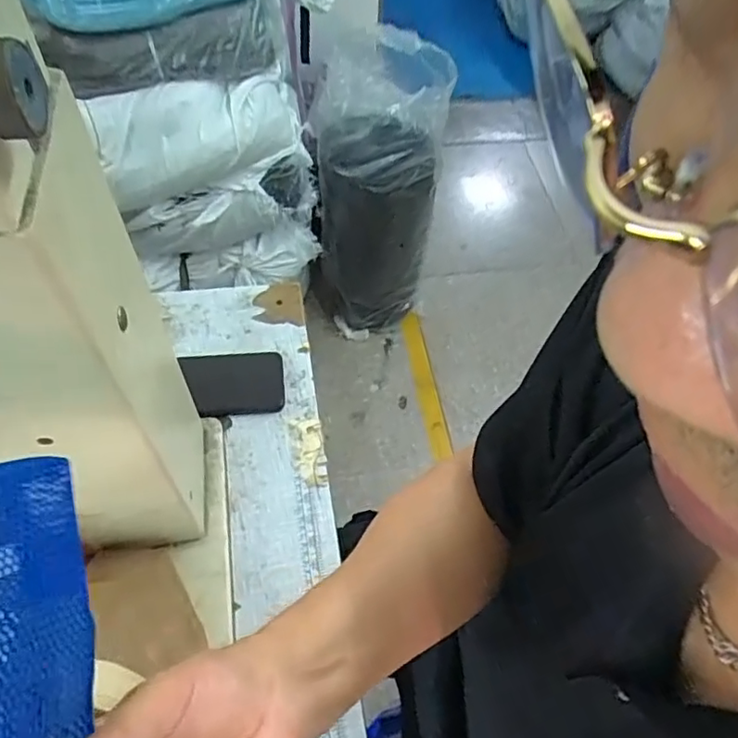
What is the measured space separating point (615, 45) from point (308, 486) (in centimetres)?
206.8

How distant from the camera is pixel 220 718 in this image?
10.47 inches

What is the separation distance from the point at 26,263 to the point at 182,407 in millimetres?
447

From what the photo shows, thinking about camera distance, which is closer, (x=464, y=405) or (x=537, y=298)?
(x=464, y=405)

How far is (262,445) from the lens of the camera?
715 mm

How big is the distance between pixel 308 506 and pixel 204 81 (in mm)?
809

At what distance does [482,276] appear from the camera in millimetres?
1835

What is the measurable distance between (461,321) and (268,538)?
1180mm

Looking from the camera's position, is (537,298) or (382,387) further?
(537,298)

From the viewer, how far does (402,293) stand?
1.638 meters

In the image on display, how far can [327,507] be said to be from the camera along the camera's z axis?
0.684 metres

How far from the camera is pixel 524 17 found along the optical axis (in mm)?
2170

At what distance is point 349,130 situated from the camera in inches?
45.77

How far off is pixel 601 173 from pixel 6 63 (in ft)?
7.440

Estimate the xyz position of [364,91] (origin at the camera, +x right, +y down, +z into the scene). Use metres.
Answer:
(-0.008, -0.546, 1.163)

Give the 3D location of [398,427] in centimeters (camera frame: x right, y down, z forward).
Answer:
(7.9, 15.9, 159.4)

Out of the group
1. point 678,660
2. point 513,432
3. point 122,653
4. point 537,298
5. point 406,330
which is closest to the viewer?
point 678,660

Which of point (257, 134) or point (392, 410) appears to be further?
point (392, 410)

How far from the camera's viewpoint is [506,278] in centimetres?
189.1

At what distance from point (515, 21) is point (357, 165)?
4.439ft

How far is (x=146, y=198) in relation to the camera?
1210 mm

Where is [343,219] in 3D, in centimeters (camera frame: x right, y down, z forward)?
(-5.9, -34.9, 137.8)

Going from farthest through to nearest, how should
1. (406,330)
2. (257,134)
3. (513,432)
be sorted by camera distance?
(406,330), (257,134), (513,432)
